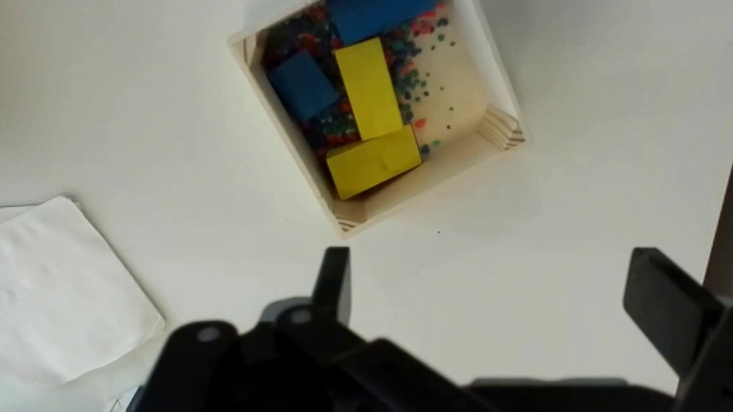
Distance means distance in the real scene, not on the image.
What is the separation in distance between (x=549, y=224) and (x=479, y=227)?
53mm

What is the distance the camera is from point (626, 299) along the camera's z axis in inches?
6.11

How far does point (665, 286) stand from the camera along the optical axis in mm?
132

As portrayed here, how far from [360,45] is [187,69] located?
0.373 ft

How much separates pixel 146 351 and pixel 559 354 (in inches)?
13.13

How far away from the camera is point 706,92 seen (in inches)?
13.91

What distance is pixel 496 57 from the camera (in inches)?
11.32

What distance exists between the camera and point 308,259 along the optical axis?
1.263ft

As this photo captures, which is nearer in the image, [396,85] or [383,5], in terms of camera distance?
[383,5]

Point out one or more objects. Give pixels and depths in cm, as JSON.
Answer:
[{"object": "box", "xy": [490, 54], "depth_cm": 29.0}]

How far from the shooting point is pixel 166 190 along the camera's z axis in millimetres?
363

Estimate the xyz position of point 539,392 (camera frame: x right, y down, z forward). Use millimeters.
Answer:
(31, 34, 92)

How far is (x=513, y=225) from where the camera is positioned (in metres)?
0.382

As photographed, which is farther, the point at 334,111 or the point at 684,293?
the point at 334,111

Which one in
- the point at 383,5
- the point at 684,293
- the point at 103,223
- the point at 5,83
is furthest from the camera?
the point at 103,223

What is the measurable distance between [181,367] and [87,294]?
33.3 cm

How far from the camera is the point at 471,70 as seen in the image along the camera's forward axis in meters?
0.342

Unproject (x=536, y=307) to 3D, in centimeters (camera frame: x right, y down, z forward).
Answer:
(13.7, 8.2, 40.7)
